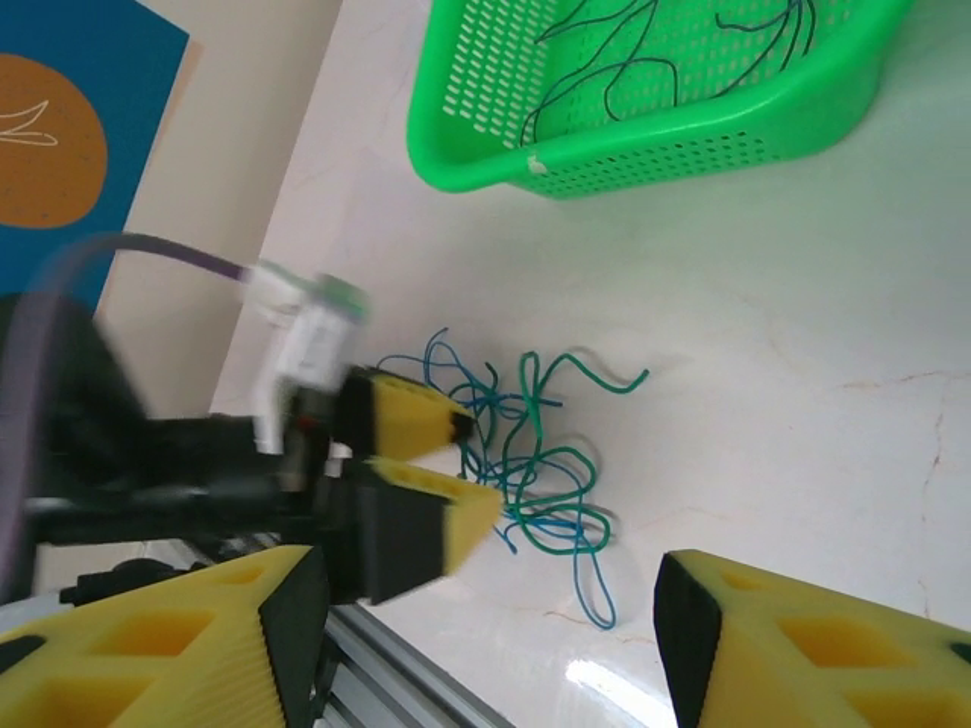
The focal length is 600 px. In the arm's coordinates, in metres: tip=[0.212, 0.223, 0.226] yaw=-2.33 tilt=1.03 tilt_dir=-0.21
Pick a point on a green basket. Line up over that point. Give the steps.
Green basket: pixel (487, 72)
Spot straight below the gripper: (825, 581)
Offset right in the image ≈ -0.130 m
Offset up in the image ≈ 0.311 m
Image right, in the arm's axes = (cos(yaw), sin(yaw)) = (cos(-2.33), sin(-2.33)) = (-0.688, -0.725)
Image up, in the arm's axes = (-sin(yaw), cos(yaw)) = (0.725, -0.688)
Move = offset right × image right + offset up × image up = -0.130 × (-0.688, -0.725) + 0.311 × (0.725, -0.688) = (0.315, -0.120) m
Goal = tip + move = (0.212, 0.223) + (0.315, -0.120) = (0.527, 0.103) m
Distance to move = √(0.315² + (-0.120)²) = 0.337 m
Lined up before the move (within 0.02 m)? 0.337 ≥ 0.02, so no
